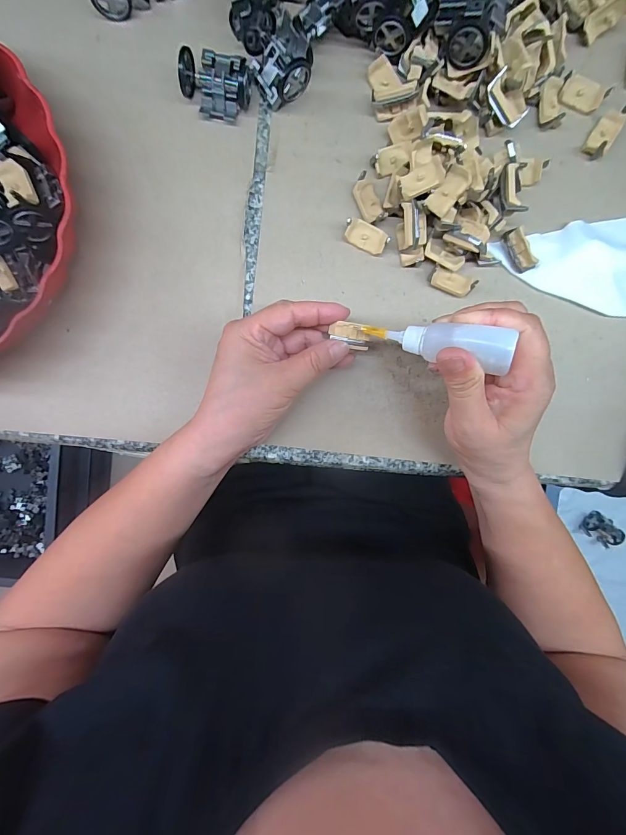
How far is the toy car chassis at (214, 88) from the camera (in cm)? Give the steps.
Edge pixels: (212, 50), (212, 119)
Real span: about 5.1 cm
Span in the image = 119 - 50 = 69 px
Focal length: about 360 px
Distance = focal length * real span / span in the image = 360 * 5.1 / 69 = 26.6 cm
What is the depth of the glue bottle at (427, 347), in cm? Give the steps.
Edge pixels: (360, 327), (513, 357)
Real span: about 9.5 cm
Span in the image = sqrt((513 - 360)^2 + (357 - 327)^2) = 156 px
Distance = focal length * real span / span in the image = 360 * 9.5 / 156 = 21.9 cm
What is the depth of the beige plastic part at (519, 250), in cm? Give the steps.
Edge pixels: (508, 230), (528, 270)
Real span: about 3.5 cm
Span in the image = sqrt((528 - 508)^2 + (270 - 230)^2) = 45 px
Distance = focal length * real span / span in the image = 360 * 3.5 / 45 = 28.0 cm
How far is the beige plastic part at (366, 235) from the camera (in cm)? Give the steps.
Edge pixels: (346, 228), (385, 247)
Real span: about 3.4 cm
Span in the image = sqrt((385 - 346)^2 + (247 - 228)^2) = 43 px
Distance = focal length * real span / span in the image = 360 * 3.4 / 43 = 28.5 cm
